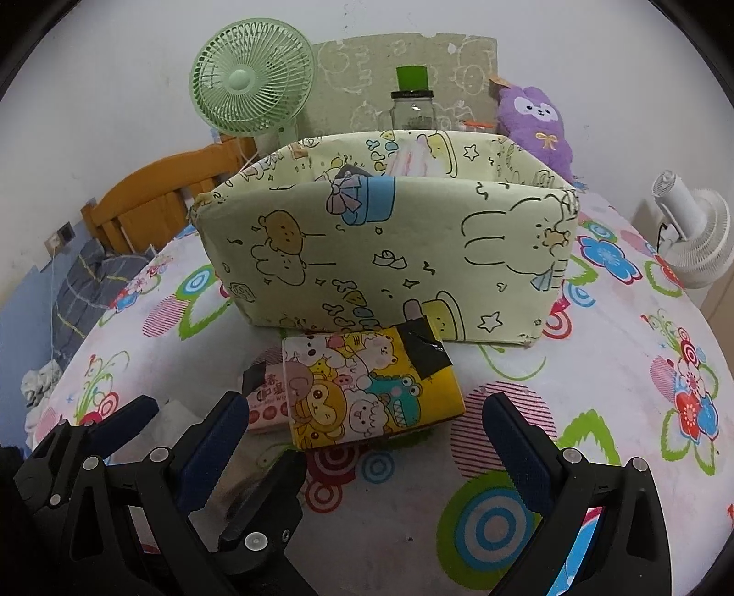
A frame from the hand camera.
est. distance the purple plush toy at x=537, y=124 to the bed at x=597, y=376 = 45 cm
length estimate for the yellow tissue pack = 7 cm
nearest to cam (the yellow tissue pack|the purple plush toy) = The yellow tissue pack
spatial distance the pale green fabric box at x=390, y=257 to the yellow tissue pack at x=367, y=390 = 6 cm
